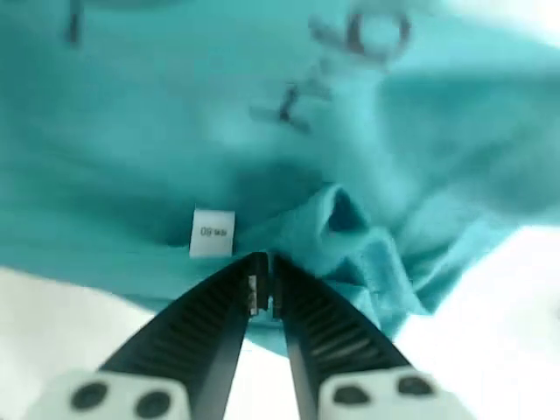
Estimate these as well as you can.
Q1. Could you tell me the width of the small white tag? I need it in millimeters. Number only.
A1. 15

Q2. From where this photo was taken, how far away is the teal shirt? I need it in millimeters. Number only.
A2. 131

